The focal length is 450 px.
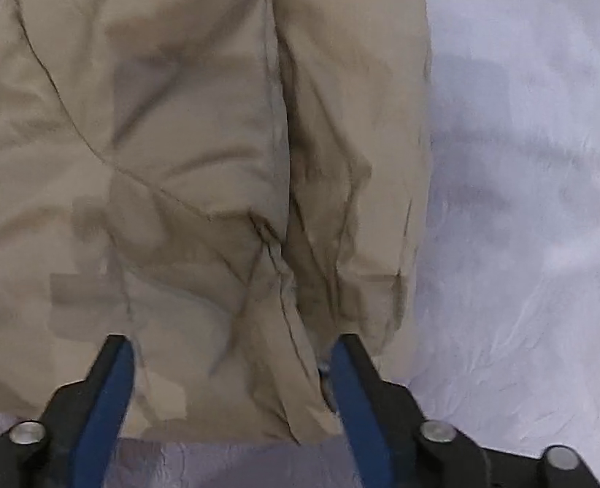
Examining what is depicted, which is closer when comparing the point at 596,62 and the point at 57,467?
the point at 57,467

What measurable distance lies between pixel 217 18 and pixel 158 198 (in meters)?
0.08

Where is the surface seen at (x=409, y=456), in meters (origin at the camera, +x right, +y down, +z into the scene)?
(0.021, 0.038, 0.074)

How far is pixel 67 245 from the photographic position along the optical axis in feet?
0.55

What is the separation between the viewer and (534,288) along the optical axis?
0.21 m

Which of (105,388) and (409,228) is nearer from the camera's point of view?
(105,388)

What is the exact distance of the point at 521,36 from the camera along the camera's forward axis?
0.770 feet

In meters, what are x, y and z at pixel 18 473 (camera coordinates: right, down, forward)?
(-0.044, 0.038, 0.055)

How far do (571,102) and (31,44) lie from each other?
294mm

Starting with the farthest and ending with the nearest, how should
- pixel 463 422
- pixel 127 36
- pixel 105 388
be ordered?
pixel 463 422, pixel 127 36, pixel 105 388

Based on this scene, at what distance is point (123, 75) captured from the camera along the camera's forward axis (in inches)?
6.49

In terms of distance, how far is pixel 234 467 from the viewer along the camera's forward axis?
0.22 metres

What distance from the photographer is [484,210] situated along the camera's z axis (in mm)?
223

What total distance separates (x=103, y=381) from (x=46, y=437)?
0.072 ft

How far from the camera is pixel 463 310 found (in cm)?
21.4

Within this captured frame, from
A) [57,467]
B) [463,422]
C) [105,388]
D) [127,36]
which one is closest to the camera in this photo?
[57,467]

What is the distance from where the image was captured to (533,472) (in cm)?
7.3

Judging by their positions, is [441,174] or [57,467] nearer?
[57,467]

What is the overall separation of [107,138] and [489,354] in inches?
7.97

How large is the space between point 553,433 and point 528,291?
0.07 m

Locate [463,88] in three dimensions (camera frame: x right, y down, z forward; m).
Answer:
(0.097, -0.089, 0.240)

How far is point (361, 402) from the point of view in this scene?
0.302ft

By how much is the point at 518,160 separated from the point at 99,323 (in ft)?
0.74
